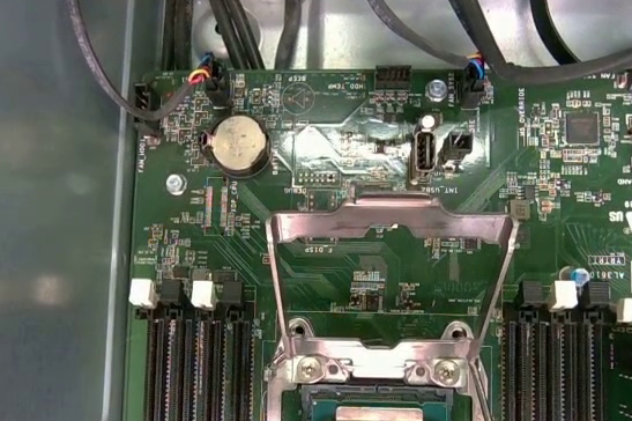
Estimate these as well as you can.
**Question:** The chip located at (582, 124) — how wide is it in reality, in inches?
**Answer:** About 0.5 inches.

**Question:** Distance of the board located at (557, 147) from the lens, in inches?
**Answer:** 6.4 inches, roughly.

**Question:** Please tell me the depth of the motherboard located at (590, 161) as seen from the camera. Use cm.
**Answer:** Depth: 16.2 centimetres.

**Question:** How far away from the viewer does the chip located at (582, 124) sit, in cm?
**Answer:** Somewhere near 16.3 centimetres.

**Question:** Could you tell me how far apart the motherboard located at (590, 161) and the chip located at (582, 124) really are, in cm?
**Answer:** That's roughly 1.4 centimetres.

